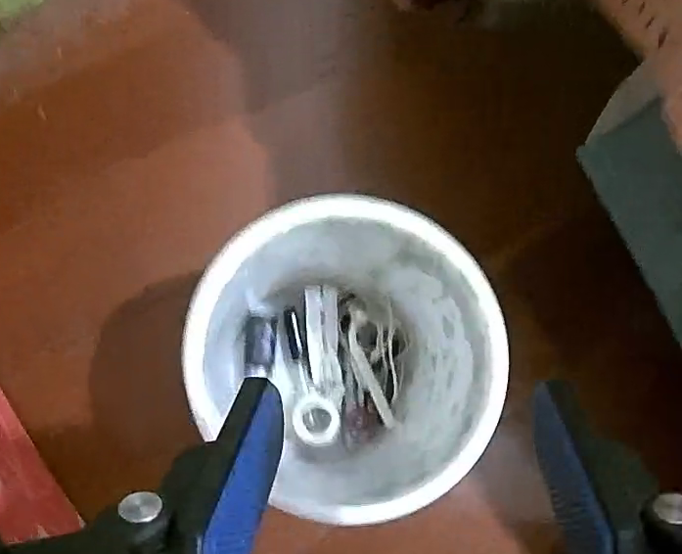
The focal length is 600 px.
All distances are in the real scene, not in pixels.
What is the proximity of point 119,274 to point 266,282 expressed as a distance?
5.80 inches

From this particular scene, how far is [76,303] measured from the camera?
19.26 inches

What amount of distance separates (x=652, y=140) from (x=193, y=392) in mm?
444

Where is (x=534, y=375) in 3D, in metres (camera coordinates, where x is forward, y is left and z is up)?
(0.533, -0.178, -0.093)

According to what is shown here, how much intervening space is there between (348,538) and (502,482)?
14.8 cm

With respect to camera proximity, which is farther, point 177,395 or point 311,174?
point 311,174

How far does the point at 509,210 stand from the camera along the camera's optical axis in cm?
56.0

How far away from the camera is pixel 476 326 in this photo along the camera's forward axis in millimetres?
359

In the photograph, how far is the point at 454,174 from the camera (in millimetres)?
559

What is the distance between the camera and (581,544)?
80 mm

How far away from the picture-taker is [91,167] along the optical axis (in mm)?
511

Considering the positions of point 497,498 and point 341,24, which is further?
point 341,24

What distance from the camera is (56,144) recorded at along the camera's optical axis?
50.9cm

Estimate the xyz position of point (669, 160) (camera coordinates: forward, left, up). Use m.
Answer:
(0.476, -0.295, 0.104)

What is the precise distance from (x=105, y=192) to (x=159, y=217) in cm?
5.7

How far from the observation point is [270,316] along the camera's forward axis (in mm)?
495

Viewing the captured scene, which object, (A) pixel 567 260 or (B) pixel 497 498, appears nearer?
(B) pixel 497 498

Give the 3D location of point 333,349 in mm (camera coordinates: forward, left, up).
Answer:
(496, 7, -60)

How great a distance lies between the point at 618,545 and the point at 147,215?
0.50 meters

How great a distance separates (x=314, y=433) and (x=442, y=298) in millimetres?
178

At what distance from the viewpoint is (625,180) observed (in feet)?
1.76
